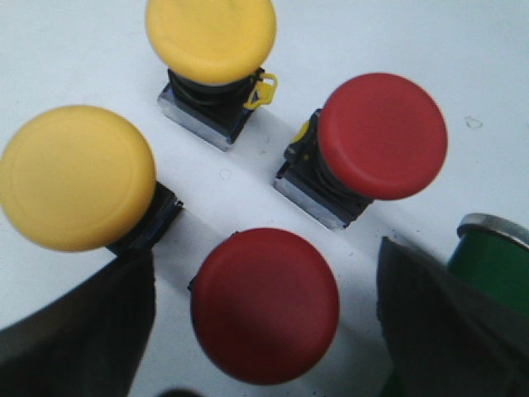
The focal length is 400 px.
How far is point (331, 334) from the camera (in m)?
0.10
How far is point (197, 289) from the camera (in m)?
0.10
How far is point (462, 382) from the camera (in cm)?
7.9
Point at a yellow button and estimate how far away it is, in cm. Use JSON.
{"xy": [78, 174], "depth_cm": 10.3}
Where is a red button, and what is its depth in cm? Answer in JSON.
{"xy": [265, 308], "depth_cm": 10.2}
